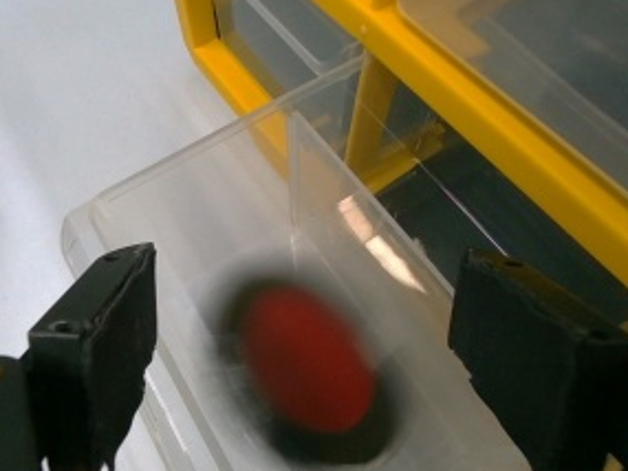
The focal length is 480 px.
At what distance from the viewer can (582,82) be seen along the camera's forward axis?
0.113m

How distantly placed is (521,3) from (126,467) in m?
0.205

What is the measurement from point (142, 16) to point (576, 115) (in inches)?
10.90

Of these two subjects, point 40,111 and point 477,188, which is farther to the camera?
point 40,111

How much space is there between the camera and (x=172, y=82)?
0.908ft

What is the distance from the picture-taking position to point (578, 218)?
4.70 inches

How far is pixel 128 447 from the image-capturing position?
0.190 metres

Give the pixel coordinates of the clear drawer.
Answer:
[122,212]

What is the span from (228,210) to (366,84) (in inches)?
2.77

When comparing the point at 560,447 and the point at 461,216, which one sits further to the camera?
the point at 461,216

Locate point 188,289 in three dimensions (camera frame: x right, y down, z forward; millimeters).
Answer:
(-58, 25, 217)

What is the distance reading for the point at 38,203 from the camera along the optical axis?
0.238 m

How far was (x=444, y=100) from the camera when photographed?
0.137 meters

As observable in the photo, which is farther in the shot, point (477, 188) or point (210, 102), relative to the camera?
point (210, 102)

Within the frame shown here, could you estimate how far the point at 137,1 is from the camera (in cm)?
30.8

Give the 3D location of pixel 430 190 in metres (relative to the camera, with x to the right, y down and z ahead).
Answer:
(0.057, -0.022, 0.247)

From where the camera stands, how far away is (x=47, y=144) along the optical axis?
0.836 feet

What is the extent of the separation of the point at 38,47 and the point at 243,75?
0.144m

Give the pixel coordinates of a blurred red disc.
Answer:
(305, 359)
